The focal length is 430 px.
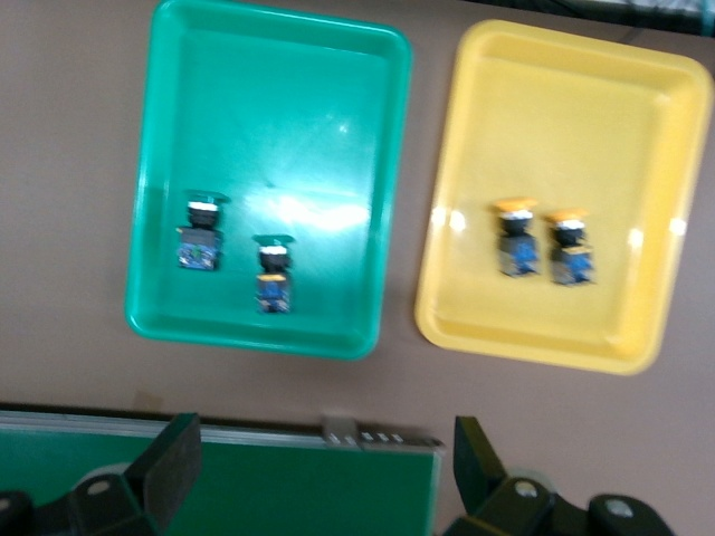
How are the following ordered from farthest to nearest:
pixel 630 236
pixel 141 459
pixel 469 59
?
pixel 630 236
pixel 469 59
pixel 141 459

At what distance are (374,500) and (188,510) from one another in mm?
172

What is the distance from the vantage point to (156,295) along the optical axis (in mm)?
449

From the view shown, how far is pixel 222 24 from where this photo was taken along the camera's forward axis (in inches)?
16.87

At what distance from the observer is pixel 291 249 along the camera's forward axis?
0.456 meters

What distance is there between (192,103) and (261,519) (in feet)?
1.354

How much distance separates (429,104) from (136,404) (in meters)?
0.444

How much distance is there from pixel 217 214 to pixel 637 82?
0.465 meters

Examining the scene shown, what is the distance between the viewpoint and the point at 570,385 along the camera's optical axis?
484 mm

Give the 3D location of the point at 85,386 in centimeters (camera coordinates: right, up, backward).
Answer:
(-29.0, -12.3, -45.2)

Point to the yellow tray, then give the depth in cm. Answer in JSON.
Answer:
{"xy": [581, 111], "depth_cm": 46.2}

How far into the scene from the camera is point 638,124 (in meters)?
0.467

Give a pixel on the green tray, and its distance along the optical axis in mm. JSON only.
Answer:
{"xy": [268, 67], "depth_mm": 442}

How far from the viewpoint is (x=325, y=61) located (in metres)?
0.445

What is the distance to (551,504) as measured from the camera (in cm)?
9.9

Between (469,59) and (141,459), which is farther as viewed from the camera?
(469,59)

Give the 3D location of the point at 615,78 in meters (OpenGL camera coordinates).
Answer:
(0.273, 0.205, -0.459)

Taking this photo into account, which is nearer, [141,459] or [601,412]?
[141,459]

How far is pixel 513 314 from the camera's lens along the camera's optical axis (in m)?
0.475
